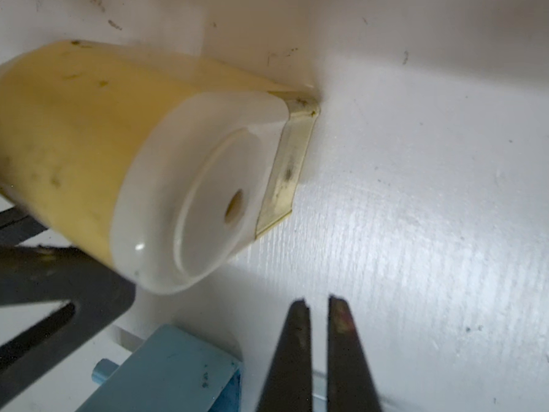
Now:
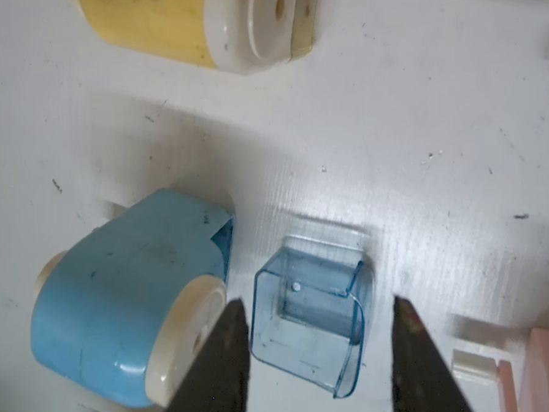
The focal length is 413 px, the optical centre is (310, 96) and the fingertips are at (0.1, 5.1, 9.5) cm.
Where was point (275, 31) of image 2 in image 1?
[221, 235]
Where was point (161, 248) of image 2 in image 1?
out of view
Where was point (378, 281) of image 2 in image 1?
out of view
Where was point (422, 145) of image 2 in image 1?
[456, 318]
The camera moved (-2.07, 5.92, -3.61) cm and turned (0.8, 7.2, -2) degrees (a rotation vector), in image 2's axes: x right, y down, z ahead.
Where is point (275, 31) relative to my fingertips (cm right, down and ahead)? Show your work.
Match in image 1: (221, 235)
Lens distortion: small
Corrected for the turn = (221, 235) rotated by (-0.8, -7.2, 2) degrees = (159, 242)
Shift in y = 242 − 31 = 211 px
Pixels from centre = 242 − 96 = 146 px
Depth = (focal length × move down − pixels from centre × move ahead) / shift = (413 × 5.92 − 146 × (-3.61)) / 211 = (2444.96 − (-527.06)) / 211 = 2972.02 / 211 = 14.1 cm
Right of the camera = (x − centre x) × depth / focal length = (275 − 310) × 14.1 / 413 = -1.2 cm
Down from the camera = (y − centre y) × depth / focal length = (31 − 96) × 14.1 / 413 = -2.2 cm
Offset = (right, down, depth) − fingertips = (-1.2, -2.2, 14.1) − (0.1, 5.1, 9.5) = (-1.3, -7.3, 4.6) cm
Would closing now pinch that exact spot? no
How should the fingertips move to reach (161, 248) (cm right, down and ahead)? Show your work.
Match in image 1: out of view, so can't triangulate
Estimated depth ≈ 18.8 cm
Right of the camera ≈ -6.8 cm
Down from the camera ≈ 6.5 cm
Offset = (right, down, depth) − fingertips = (-6.8, 6.5, 18.8) − (0.1, 5.1, 9.5) = (-6.9, 1.4, 9.3) cm
Would closing now pinch that exact spot? no
